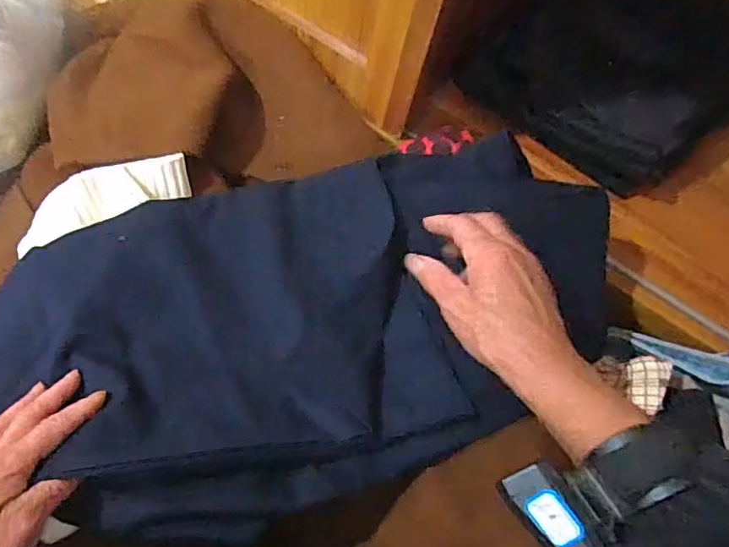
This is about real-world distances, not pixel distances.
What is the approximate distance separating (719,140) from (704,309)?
0.172 meters

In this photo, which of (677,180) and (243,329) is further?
(677,180)

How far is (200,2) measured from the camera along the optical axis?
0.579 m

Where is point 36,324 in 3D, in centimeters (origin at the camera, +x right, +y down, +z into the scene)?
(-25.5, 3.9, 39.4)

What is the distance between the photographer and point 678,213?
62.7 centimetres

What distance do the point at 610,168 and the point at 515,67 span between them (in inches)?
5.48

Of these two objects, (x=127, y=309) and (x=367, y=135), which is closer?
(x=127, y=309)

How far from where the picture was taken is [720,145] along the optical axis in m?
0.642

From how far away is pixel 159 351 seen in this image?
0.401m

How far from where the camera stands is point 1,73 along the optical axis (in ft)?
1.644

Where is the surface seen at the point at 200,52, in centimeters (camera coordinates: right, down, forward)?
(-17.0, -22.3, 56.3)

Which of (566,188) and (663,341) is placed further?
(663,341)

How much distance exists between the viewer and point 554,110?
0.628 metres

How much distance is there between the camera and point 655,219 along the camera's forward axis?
2.043 ft

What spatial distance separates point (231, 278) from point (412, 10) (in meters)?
0.277

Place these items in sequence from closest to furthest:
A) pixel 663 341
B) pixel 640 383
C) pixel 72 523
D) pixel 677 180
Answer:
pixel 72 523 → pixel 640 383 → pixel 663 341 → pixel 677 180

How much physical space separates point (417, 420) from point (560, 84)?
1.297 feet

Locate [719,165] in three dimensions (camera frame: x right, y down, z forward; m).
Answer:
(0.338, -0.103, 0.646)

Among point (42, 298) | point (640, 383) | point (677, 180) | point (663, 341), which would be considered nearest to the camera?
point (42, 298)

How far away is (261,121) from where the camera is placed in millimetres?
607

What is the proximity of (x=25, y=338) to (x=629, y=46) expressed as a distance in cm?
63.1

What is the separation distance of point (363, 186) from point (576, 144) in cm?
26.5

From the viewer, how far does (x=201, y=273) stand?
1.434 ft
